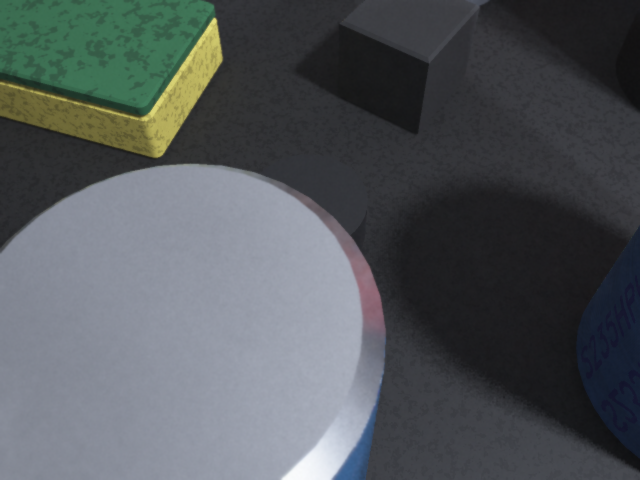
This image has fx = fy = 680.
1. For pixel (339, 205) and pixel (322, 240), which is farther from the camera?
The farther one is pixel (339, 205).
2. If you stretched a string from pixel (94, 188) straight to pixel (339, 205), how long would it be?
About 122 mm.
3. How far is it from pixel (192, 82) over to pixel (322, 240)?
Best guess: 184 mm.
4. Who is nearer to the camera, pixel (94, 188) or pixel (211, 425)?
The nearer one is pixel (211, 425).
5. How far from the camera would you say pixel (192, 82) is?
I'd estimate 283 mm.
6. How far away does pixel (573, 357) sit from the point where this was shot?
Maybe 226 mm.
7. does pixel (540, 97) sit further than 100 mm away from the lens
Reply YES or NO.
YES
8. How distant is pixel (540, 97) from pixel (573, 357)?
Looks like 123 mm.
